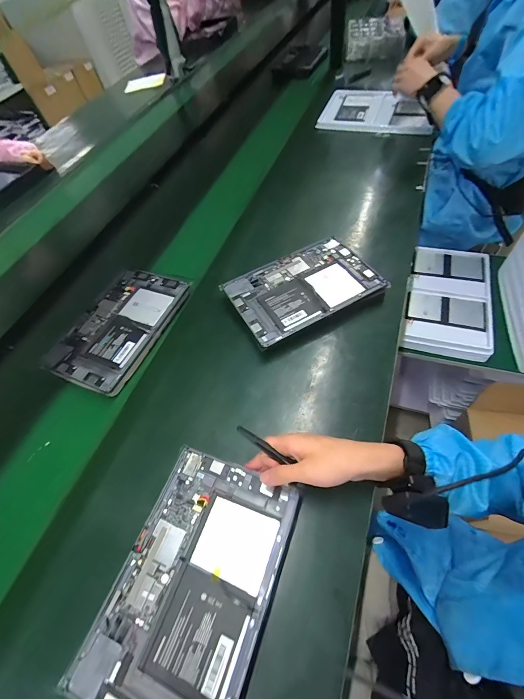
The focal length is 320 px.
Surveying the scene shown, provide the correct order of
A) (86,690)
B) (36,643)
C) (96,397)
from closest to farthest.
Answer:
(86,690)
(36,643)
(96,397)

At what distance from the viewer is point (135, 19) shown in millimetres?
1712

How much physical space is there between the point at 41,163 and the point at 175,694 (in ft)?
4.451

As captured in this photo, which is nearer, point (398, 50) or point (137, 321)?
point (137, 321)

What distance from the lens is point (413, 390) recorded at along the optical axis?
102.2cm

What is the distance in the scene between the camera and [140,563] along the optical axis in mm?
367

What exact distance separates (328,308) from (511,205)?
0.977 metres

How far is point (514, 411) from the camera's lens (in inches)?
31.28

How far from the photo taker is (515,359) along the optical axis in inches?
27.02

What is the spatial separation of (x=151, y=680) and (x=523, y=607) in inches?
13.50

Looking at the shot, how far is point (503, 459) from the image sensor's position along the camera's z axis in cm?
34.8

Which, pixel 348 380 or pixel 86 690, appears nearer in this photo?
pixel 86 690

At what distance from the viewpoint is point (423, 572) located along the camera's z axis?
1.428 ft

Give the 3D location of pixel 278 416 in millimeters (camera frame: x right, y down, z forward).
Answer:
(25, 100, 471)

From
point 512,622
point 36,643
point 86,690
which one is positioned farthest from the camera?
point 36,643

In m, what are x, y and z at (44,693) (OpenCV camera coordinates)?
(-0.234, 0.369, 0.339)

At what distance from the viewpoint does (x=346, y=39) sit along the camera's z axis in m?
1.279

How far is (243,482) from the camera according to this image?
15.95 inches

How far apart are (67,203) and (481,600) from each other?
162.4 cm

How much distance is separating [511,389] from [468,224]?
48.5 cm

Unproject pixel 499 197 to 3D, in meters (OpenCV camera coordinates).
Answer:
(0.746, -0.477, 0.991)

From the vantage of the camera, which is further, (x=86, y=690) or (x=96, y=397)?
(x=96, y=397)

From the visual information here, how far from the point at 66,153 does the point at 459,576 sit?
1.759 m
